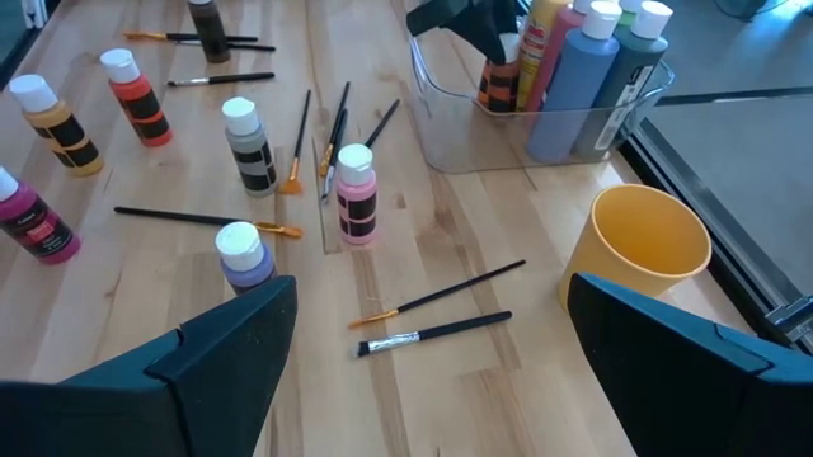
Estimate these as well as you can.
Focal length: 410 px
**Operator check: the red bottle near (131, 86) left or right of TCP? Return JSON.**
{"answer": "left"}

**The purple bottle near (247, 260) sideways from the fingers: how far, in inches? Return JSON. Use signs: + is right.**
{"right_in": -4.4}

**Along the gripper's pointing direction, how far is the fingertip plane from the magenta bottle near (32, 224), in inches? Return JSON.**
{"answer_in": 8.1}

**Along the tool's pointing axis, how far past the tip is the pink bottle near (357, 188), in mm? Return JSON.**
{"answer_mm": 223}

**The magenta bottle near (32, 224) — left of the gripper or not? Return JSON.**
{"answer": true}

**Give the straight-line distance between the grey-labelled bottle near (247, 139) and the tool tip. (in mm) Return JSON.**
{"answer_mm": 308}

